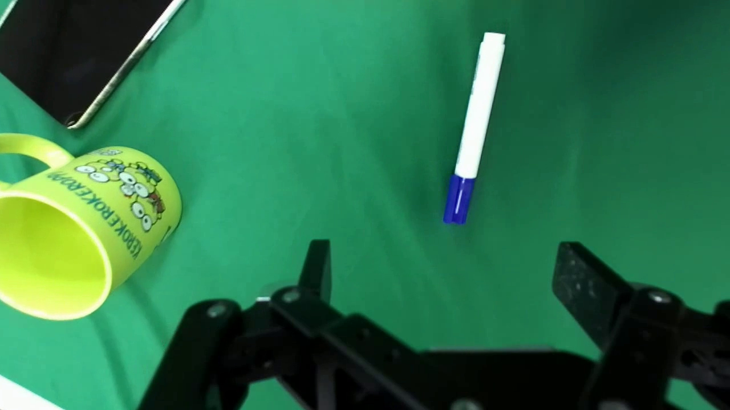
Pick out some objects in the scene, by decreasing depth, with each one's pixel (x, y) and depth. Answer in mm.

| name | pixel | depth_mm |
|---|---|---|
| yellow mug | [72, 231] | 302 |
| black smartphone | [69, 57] | 282 |
| white marker pen | [492, 46] | 266 |

